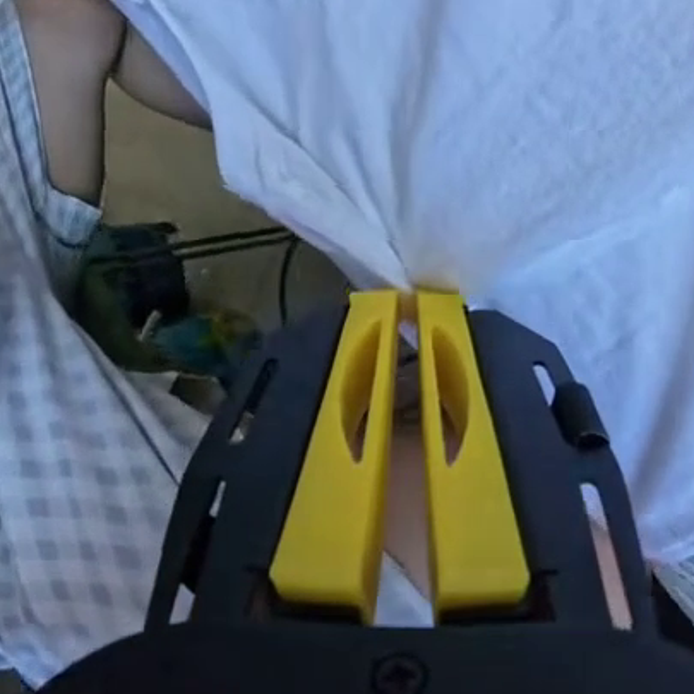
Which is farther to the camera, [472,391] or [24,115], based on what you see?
[24,115]

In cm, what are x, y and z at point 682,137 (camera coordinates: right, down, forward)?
(7.8, -4.8, 8.7)

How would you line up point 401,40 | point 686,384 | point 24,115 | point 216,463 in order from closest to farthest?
point 216,463 → point 686,384 → point 401,40 → point 24,115

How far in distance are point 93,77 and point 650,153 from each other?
426mm

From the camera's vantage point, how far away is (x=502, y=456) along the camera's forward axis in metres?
0.08

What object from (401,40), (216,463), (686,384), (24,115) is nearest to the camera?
(216,463)

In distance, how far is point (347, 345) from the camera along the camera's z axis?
101mm

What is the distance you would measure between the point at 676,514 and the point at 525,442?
0.255 ft

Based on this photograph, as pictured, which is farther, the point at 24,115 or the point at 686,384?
the point at 24,115

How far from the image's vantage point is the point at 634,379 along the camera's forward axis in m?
0.11

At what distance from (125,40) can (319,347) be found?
1.368ft

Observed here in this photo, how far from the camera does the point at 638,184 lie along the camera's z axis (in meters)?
0.10

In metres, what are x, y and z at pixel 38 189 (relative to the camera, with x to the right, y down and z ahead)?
(-0.247, -0.117, 0.327)

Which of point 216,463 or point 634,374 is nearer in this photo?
point 216,463

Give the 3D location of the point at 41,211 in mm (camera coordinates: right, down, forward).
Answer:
(-243, -100, 331)

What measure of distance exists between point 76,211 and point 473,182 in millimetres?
348

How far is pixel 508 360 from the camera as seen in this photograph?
93 mm

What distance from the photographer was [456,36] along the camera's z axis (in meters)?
0.11

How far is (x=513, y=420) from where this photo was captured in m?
0.08

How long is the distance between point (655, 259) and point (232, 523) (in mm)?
108

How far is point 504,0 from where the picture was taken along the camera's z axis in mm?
103

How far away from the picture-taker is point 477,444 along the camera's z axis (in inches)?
3.07
